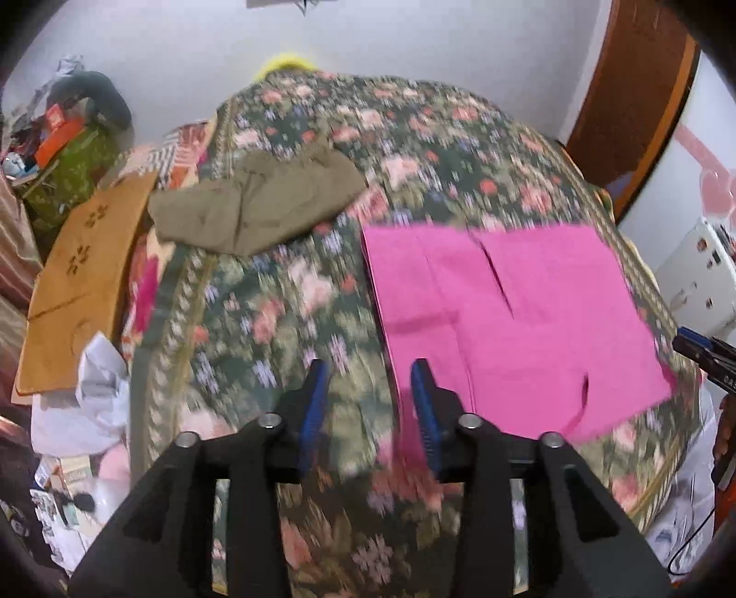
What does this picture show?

A gripper's two dark jaws reach over a bed with a floral cover, on which a pink cloth and a crumpled olive-brown cloth are lying, with assorted household items around it.

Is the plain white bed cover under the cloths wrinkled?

The bed cover isn't plain white; it's dark green with a floral pattern.

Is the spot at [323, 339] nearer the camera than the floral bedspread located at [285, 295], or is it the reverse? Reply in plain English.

That would be the spot at [323, 339].

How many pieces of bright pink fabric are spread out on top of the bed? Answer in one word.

One

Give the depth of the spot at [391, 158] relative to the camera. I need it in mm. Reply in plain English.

That's 343 mm.

